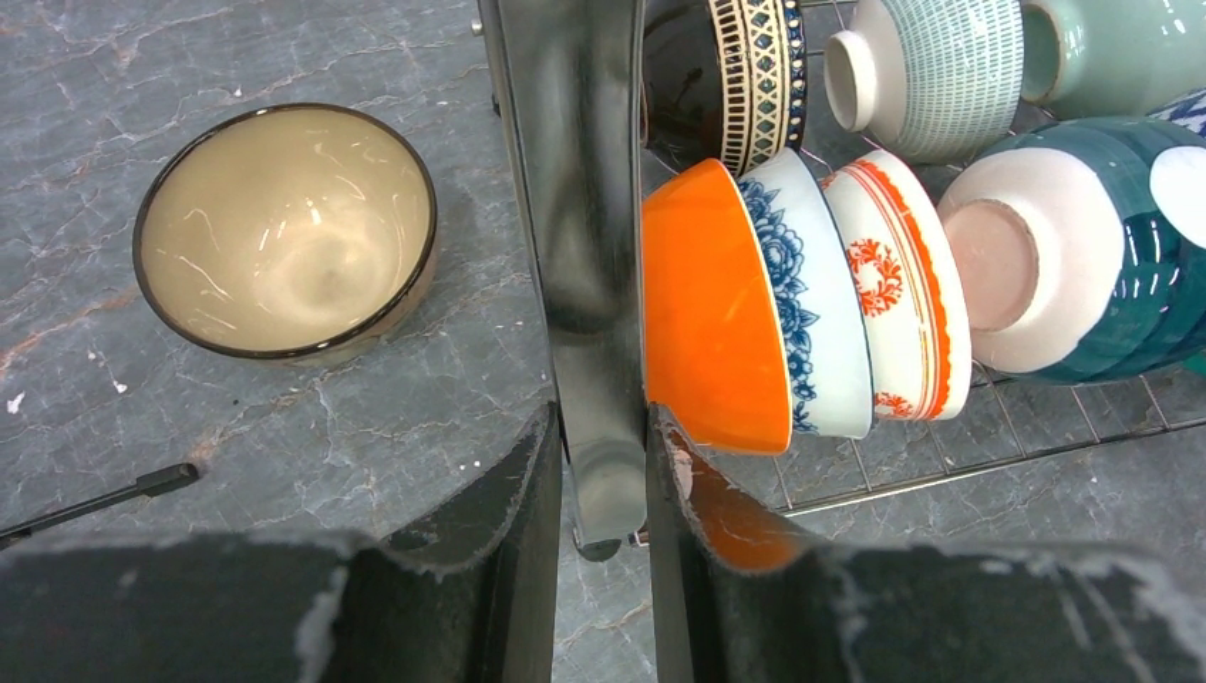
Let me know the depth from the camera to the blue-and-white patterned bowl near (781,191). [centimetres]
The blue-and-white patterned bowl near (781,191) sits about 21.1 centimetres away.
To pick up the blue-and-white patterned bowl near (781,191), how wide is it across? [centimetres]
Roughly 2.4 centimetres.
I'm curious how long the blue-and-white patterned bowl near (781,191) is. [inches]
I'd put the blue-and-white patterned bowl near (781,191) at 4.1 inches.
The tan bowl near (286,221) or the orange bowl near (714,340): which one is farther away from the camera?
the tan bowl
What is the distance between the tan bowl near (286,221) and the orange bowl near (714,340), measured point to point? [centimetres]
Around 24.3 centimetres.
